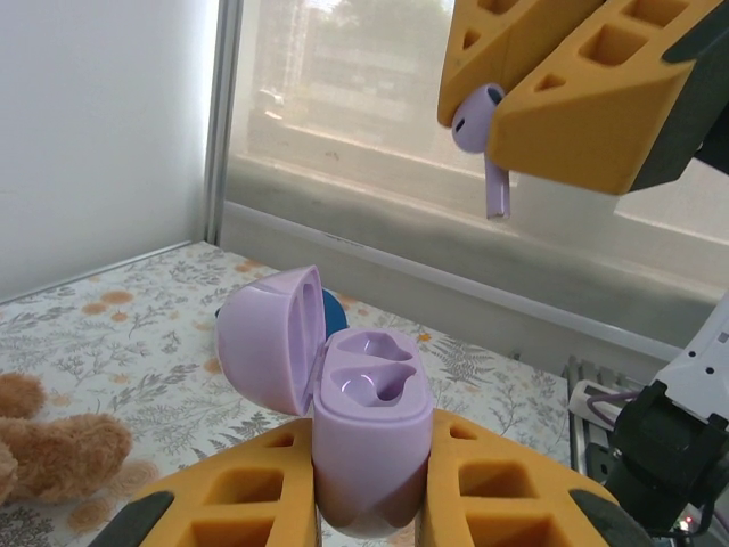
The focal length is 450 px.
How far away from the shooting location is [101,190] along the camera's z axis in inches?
27.71

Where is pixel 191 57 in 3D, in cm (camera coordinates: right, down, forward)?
(-29.2, -37.6, 77.4)

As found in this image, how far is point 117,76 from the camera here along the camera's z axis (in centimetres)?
66.1

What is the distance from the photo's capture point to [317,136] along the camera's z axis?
2.793 feet

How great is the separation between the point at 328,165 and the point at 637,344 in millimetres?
626

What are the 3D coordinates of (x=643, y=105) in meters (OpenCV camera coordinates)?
(0.059, -0.035, 0.092)

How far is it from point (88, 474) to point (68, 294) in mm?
373

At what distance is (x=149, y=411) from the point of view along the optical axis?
0.45 m

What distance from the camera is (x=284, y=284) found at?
0.258 feet

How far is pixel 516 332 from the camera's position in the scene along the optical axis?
0.81m

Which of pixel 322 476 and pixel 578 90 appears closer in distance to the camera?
pixel 322 476

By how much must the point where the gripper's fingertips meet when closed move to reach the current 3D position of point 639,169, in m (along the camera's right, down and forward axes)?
(0.065, -0.060, 0.012)

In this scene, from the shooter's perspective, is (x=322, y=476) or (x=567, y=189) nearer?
(x=322, y=476)

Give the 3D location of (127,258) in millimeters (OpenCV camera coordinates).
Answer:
(-415, -28, 794)

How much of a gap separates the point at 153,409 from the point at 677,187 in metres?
0.78

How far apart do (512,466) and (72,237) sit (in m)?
0.77

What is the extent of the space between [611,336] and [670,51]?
0.77 metres

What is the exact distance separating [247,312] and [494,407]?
57.1 centimetres

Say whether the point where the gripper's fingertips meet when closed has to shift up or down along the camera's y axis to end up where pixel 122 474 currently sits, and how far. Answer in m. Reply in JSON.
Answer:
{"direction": "down", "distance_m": 0.138}

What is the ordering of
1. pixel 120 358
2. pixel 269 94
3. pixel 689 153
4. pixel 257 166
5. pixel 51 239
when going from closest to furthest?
pixel 689 153 → pixel 120 358 → pixel 51 239 → pixel 269 94 → pixel 257 166

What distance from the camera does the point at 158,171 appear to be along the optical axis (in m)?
0.79

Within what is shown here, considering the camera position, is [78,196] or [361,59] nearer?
[78,196]

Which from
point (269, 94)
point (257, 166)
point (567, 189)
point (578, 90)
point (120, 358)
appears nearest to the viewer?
point (578, 90)

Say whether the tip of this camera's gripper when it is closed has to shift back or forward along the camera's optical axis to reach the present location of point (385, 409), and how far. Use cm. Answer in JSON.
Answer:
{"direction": "back", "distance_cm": 2.4}

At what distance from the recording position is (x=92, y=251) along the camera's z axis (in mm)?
726

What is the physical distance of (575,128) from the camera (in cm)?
9.8

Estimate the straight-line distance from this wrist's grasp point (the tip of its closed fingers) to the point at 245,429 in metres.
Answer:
0.41
